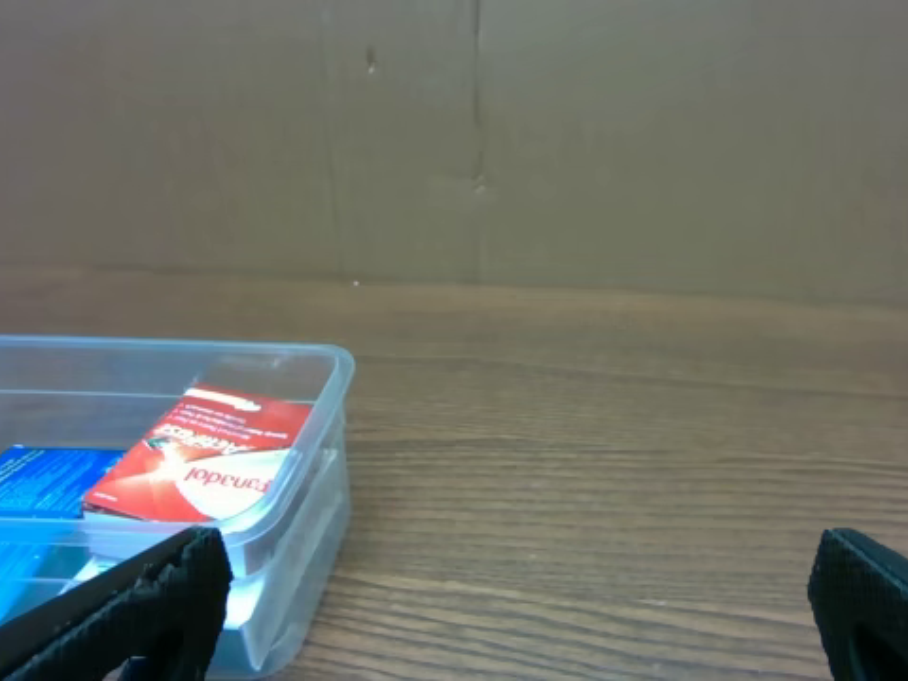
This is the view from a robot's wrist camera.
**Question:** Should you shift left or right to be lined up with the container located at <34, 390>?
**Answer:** My answer: left.

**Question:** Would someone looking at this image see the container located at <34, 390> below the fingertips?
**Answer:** No.

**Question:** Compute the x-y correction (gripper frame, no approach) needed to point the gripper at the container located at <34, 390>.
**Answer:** You'd move 272 mm to the left and 100 mm down.

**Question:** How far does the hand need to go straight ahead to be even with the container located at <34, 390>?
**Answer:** 228 mm along the approach axis.

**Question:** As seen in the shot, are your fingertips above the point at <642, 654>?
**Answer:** Yes.

